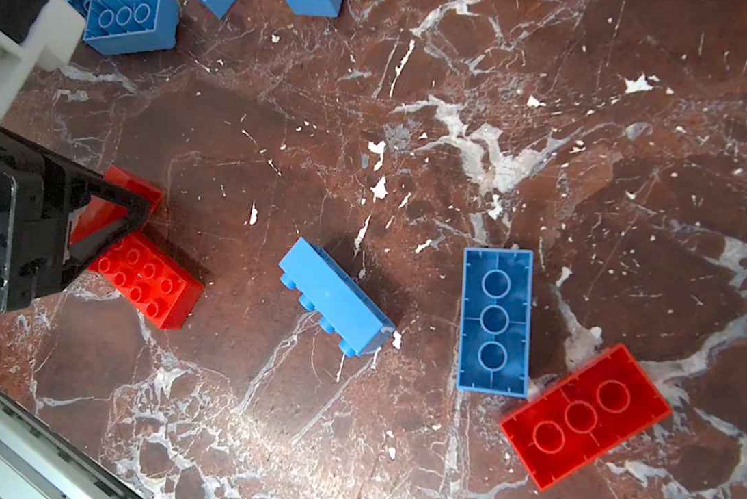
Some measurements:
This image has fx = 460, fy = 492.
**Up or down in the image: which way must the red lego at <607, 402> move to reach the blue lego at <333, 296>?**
Up.

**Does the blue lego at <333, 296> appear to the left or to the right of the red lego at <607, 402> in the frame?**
Left.

